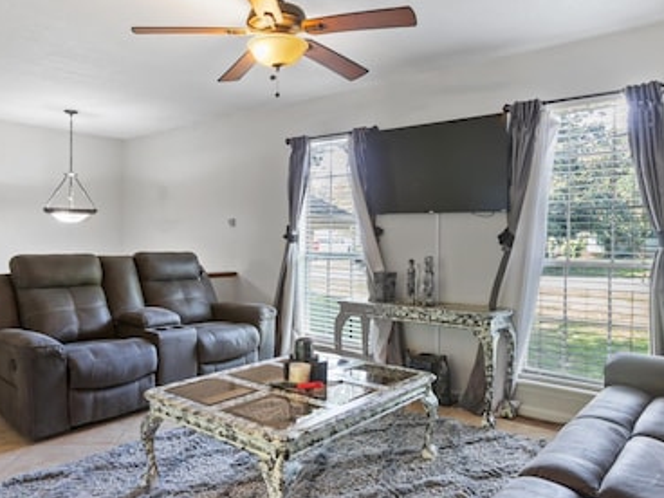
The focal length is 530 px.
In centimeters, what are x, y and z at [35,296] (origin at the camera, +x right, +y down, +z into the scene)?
(-220, 36, 380)

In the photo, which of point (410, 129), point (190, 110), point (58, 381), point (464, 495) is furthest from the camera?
point (190, 110)

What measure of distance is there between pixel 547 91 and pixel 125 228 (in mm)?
5628

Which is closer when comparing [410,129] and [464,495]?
[464,495]

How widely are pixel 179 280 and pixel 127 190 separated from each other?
2.93 m

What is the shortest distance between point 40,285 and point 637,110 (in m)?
4.26

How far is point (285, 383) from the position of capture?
2671mm

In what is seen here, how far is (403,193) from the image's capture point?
4.31 meters

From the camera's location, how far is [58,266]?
158 inches

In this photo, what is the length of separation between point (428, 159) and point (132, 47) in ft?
7.64

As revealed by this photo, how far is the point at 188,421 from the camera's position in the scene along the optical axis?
230cm

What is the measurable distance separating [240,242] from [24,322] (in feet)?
7.90

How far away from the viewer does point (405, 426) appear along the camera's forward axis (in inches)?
137

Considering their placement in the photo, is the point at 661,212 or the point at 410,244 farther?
the point at 410,244

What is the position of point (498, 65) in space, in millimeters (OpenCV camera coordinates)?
(1218, -1343, 3940)

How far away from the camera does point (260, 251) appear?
5.49 m

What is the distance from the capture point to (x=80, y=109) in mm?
5439

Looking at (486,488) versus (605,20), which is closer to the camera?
(486,488)

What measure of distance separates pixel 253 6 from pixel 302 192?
8.94 ft

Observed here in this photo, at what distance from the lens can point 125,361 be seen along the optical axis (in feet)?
11.6

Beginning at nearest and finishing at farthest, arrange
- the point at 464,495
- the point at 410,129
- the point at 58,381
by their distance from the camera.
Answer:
1. the point at 464,495
2. the point at 58,381
3. the point at 410,129

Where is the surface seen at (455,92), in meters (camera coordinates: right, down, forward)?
(0.95, -1.21, 4.15)

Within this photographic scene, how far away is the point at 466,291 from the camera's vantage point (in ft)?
13.4
